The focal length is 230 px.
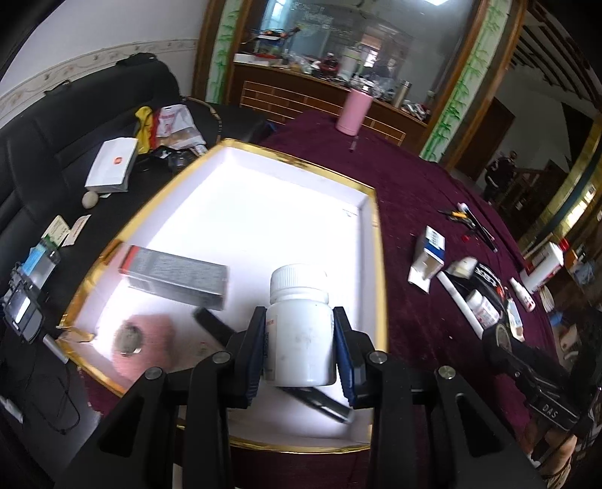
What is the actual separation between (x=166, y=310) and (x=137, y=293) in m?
0.035

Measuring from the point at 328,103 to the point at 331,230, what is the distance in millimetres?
1112

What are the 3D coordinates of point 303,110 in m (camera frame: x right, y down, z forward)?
(0.020, -0.800, 1.123)

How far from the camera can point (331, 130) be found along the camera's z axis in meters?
0.590

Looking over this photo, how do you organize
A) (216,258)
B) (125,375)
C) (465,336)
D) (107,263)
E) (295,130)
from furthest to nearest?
1. (295,130)
2. (465,336)
3. (216,258)
4. (107,263)
5. (125,375)

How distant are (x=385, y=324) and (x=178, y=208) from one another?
24.5 cm

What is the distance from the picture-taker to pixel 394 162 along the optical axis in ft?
1.887

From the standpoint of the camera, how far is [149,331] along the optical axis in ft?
0.421

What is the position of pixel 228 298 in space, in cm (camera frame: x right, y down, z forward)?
(-6.2, 3.9, 19.2)

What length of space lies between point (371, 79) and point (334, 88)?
277 millimetres

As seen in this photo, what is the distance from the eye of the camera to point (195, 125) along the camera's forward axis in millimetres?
944

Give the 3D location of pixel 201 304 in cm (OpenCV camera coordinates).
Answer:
(-8.0, 4.2, 17.3)

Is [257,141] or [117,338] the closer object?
[117,338]

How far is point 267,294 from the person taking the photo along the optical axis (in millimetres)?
206

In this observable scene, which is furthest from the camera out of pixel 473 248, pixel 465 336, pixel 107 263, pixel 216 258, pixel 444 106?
pixel 444 106

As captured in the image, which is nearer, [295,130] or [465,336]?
[465,336]

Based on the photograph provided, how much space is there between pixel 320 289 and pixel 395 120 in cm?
134.5

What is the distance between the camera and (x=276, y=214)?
27.9cm

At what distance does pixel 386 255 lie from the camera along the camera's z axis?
0.300 metres

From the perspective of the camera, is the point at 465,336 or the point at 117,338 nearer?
the point at 117,338

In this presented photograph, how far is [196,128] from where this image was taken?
0.934m

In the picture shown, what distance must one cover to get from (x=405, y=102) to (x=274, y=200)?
4.275ft

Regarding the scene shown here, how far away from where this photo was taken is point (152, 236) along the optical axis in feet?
0.666
